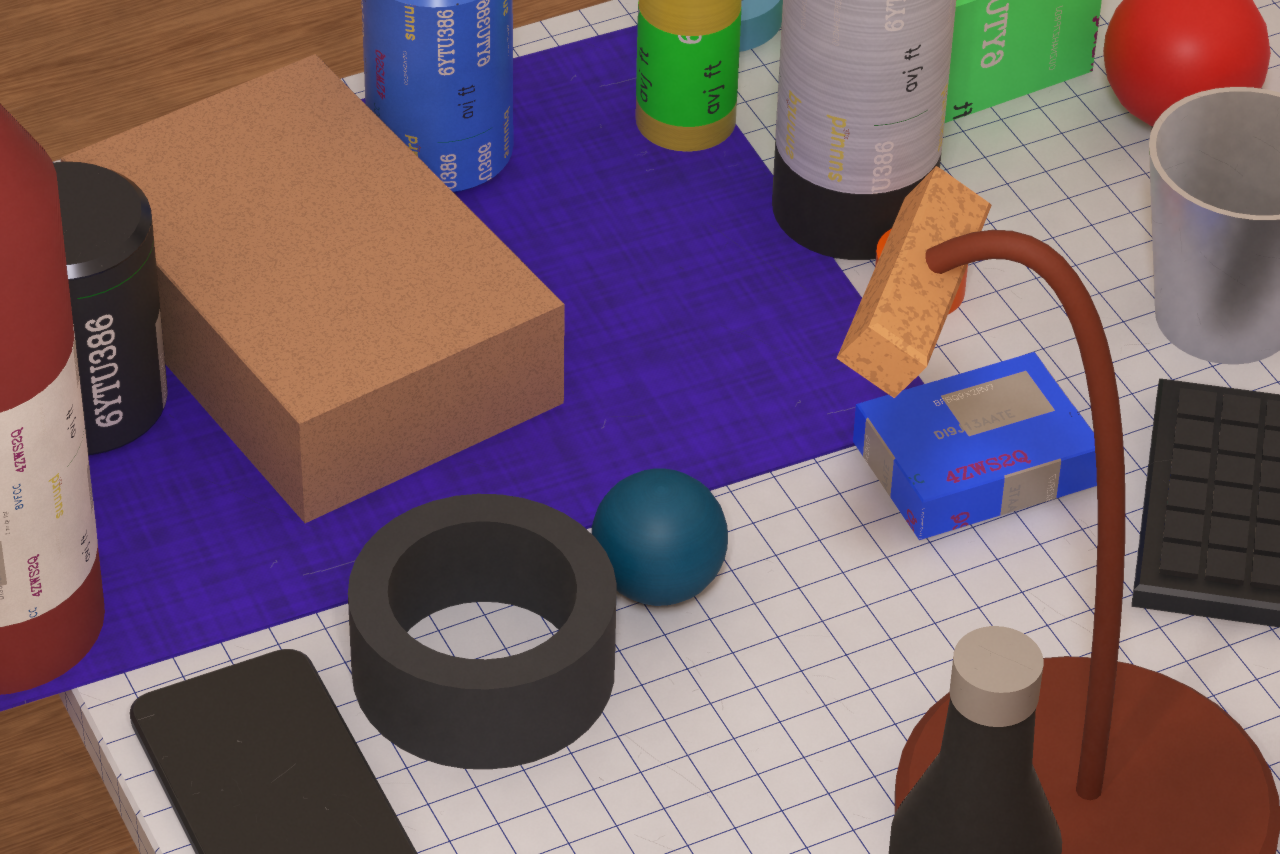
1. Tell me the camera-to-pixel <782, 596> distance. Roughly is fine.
5 ft
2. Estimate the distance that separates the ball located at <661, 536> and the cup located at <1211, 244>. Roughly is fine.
1 ft
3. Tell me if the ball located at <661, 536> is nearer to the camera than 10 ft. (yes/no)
yes
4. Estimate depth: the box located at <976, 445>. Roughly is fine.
5 ft
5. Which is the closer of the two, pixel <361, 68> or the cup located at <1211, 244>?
the cup located at <1211, 244>
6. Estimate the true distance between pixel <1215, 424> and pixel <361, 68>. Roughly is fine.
5 ft
